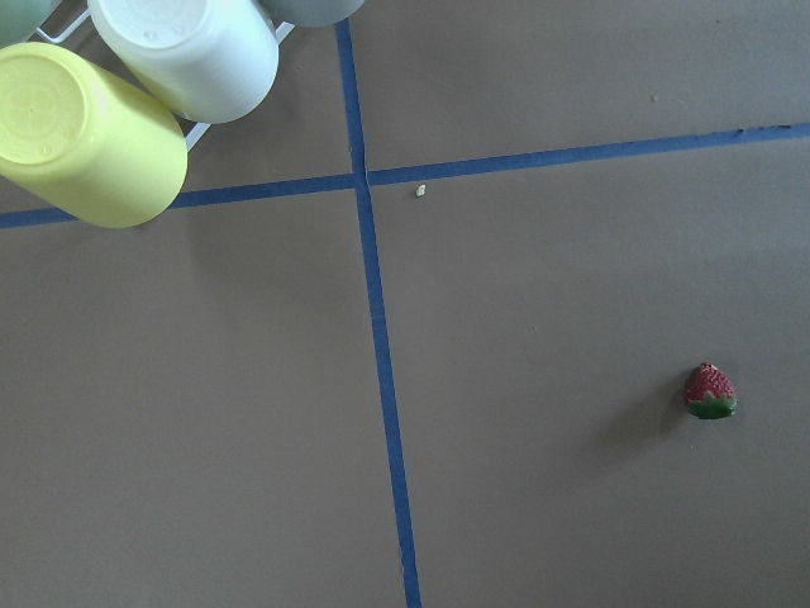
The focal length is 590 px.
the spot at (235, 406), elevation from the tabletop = 0 mm
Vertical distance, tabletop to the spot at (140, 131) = 127 mm
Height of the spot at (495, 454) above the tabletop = 0 mm
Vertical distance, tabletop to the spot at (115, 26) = 155 mm
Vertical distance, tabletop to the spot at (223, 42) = 144 mm
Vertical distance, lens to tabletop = 393 mm
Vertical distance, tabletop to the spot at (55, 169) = 156 mm
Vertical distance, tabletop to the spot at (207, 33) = 152 mm
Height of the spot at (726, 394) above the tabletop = 28 mm
